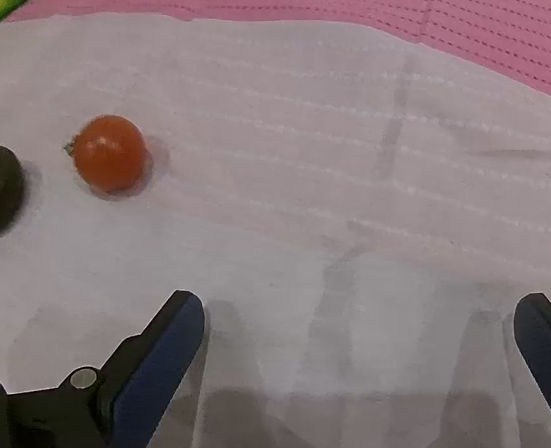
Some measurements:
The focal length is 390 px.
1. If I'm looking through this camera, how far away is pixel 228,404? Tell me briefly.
In camera coordinates, pixel 228,404 has a depth of 0.113 m.
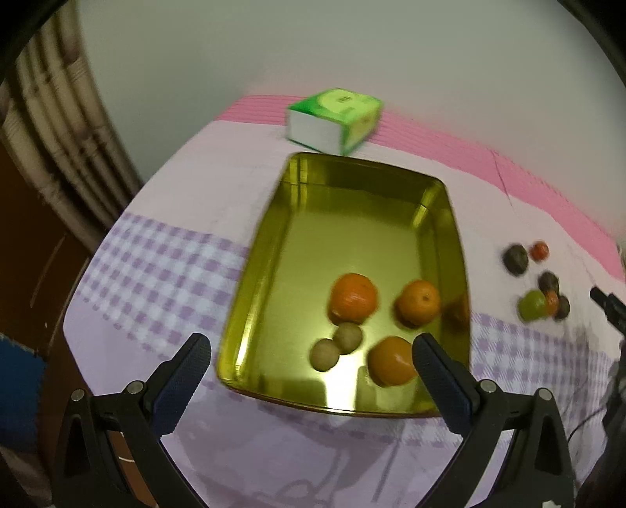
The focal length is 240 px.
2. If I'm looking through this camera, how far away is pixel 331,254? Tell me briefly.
In camera coordinates, pixel 331,254 has a depth of 0.234 m.
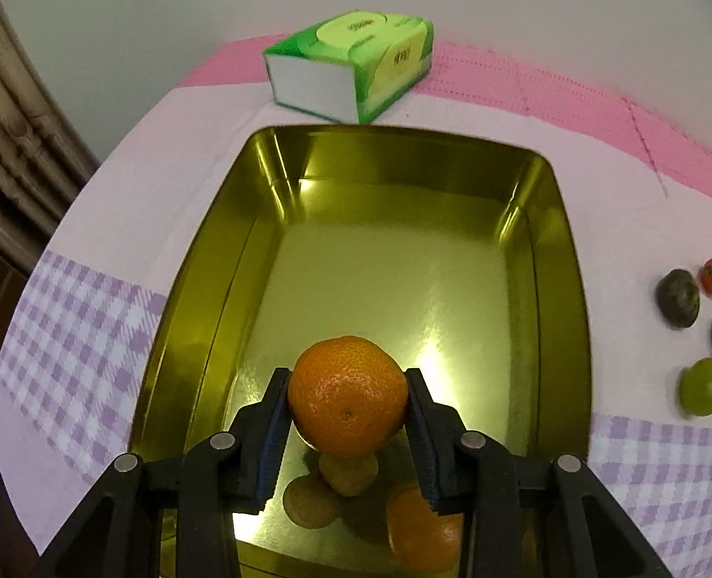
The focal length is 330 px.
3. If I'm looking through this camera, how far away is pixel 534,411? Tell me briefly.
In camera coordinates, pixel 534,411 has a depth of 0.143 m.
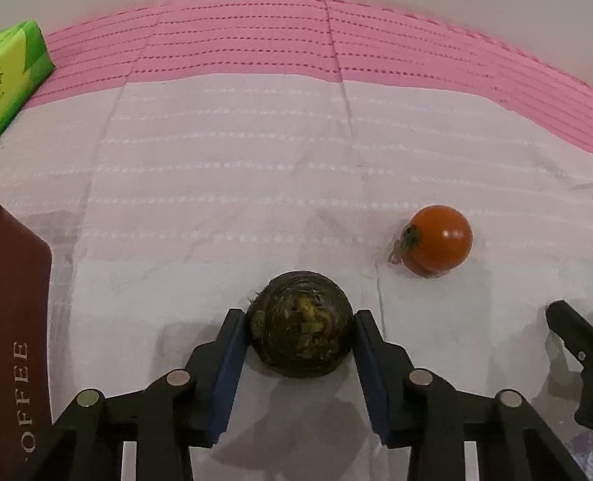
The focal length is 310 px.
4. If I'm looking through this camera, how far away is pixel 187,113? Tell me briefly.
In camera coordinates, pixel 187,113 has a depth of 0.173 m.
